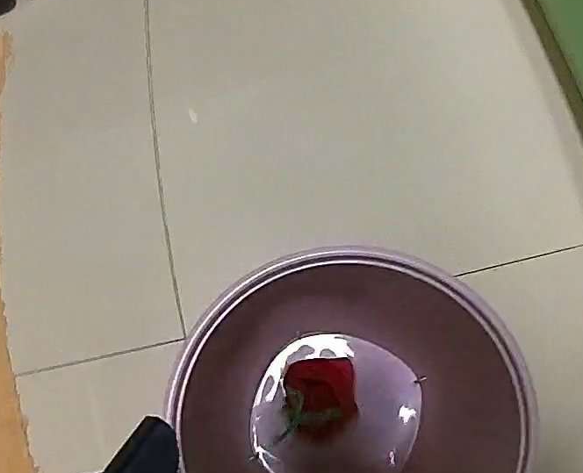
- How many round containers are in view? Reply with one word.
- One
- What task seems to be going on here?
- A small item seems to be getting placed into or picked out of a container.
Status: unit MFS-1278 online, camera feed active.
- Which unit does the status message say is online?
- The status message says unit MFS-1278 is online.
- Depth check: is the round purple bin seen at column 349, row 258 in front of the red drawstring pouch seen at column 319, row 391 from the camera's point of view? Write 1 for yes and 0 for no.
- 1
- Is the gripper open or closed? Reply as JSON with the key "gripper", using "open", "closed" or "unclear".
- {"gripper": "unclear"}
